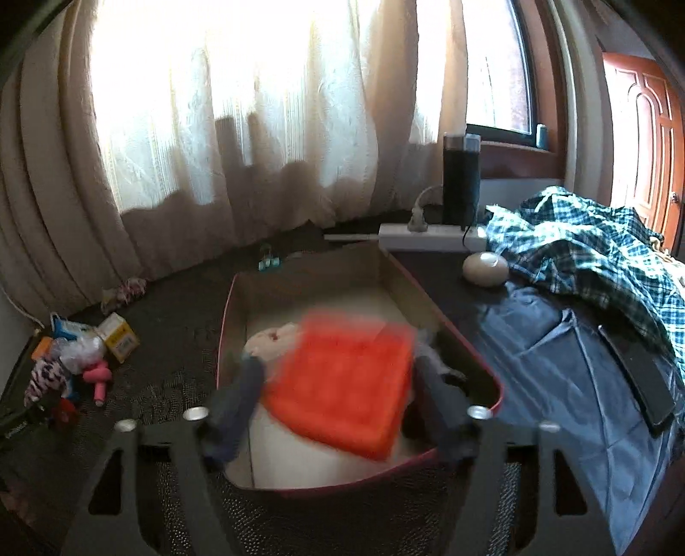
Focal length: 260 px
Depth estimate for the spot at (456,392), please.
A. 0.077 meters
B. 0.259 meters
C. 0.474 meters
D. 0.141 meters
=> A.
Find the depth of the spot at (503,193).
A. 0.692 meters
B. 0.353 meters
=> A.
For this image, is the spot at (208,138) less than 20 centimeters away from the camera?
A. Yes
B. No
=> B.
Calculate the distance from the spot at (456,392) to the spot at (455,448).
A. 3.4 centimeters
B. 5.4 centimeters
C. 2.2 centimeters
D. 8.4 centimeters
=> C.
